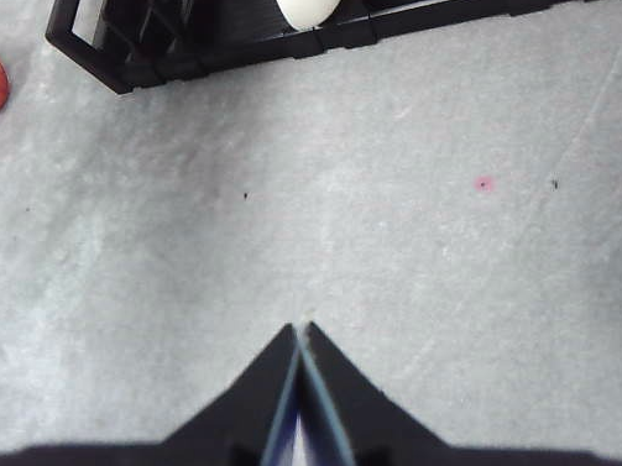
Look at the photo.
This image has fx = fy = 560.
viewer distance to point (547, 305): 29.2 centimeters
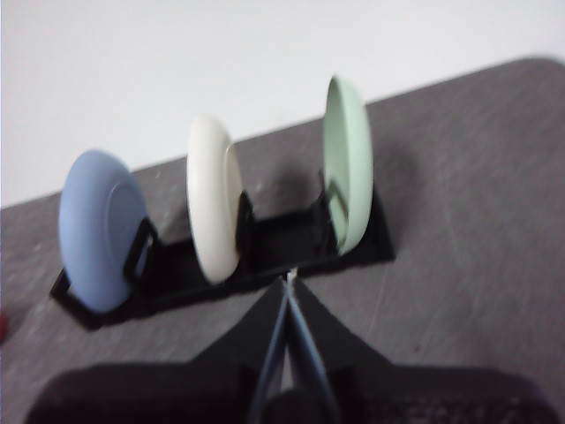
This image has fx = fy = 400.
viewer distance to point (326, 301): 44.4 centimeters
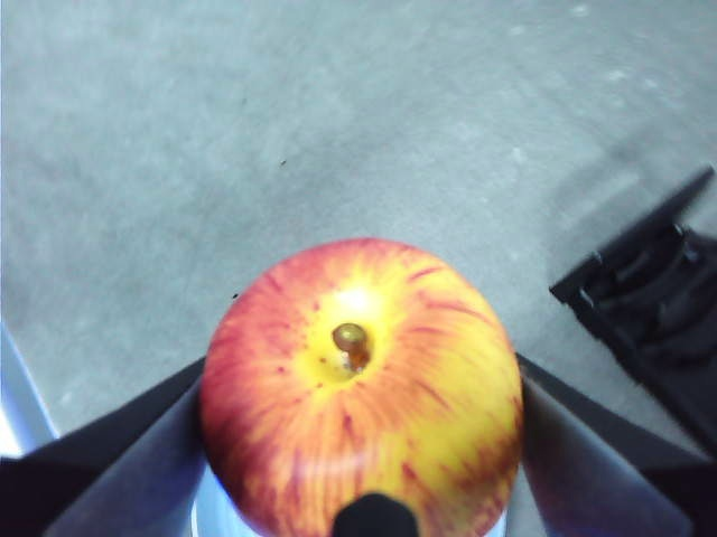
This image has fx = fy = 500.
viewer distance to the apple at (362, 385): 8.9 centimeters
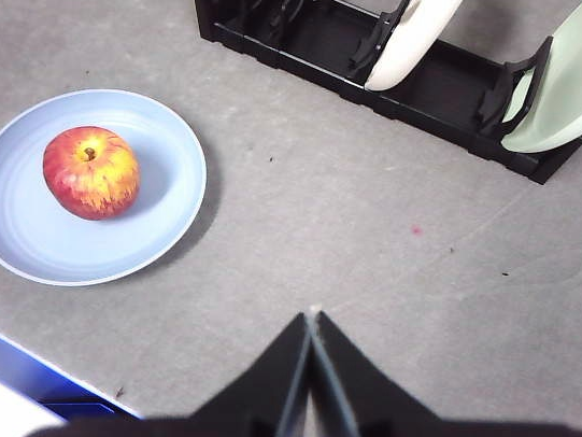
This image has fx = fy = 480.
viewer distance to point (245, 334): 41.1 centimeters
